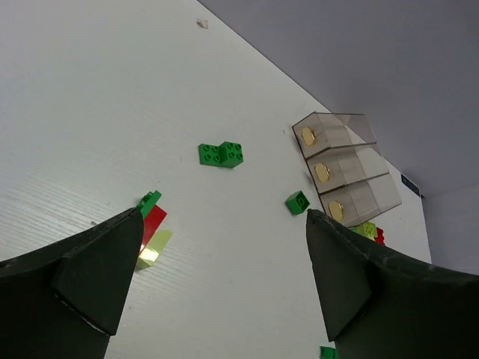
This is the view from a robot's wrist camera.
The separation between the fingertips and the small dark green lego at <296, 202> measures 400 millimeters.
